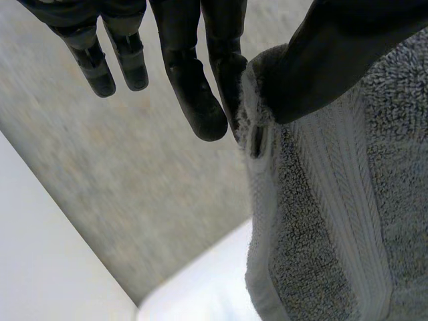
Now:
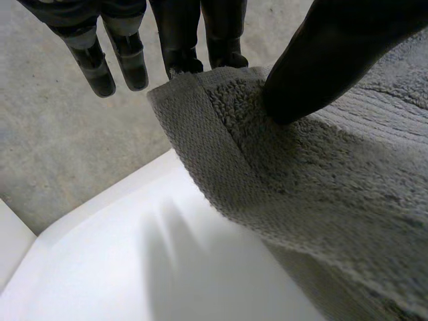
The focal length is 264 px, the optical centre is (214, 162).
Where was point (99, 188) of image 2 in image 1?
[179, 267]
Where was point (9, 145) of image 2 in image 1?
[120, 239]
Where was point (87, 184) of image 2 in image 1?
[170, 264]
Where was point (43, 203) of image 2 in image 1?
[140, 280]
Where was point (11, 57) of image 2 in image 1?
[122, 181]
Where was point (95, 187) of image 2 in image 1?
[176, 266]
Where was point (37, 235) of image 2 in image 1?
[137, 306]
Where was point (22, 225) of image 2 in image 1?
[128, 298]
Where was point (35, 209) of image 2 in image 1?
[135, 285]
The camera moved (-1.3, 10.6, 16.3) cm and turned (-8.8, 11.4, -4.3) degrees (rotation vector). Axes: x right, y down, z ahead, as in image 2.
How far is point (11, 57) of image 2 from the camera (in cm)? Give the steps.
Same point in image 1: (122, 181)
Lens distortion: small
Without the rotation = (122, 181) rotated by (8.8, -11.4, 4.3) degrees = (58, 130)
Disparity in y = 130 - 57 = 73 px
Pixels from centre = 130 - 162 = -32 px
Depth = (focal length * move down - pixels from centre * move ahead) / disparity = (264 * 10.6 - (-32) * 16.3) / 73 = (2798.4 - (-521.6)) / 73 = 3320 / 73 = 45.5 cm
